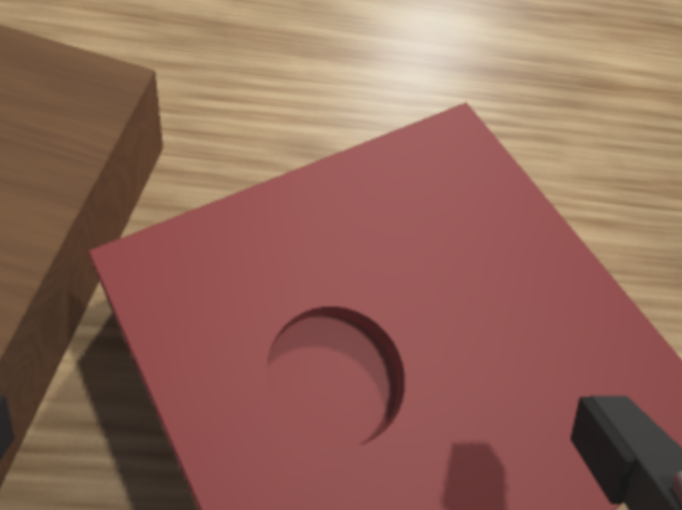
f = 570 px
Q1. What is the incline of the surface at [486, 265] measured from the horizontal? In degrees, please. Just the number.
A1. 0

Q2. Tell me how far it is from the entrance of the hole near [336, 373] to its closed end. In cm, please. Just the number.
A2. 0.7

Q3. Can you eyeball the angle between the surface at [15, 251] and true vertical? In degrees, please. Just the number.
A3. 90

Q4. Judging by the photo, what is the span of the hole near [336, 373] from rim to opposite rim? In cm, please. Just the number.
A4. 3.4

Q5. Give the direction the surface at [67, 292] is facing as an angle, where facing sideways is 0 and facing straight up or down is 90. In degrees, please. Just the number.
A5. 0

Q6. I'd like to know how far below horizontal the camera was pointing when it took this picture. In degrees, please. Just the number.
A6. 61

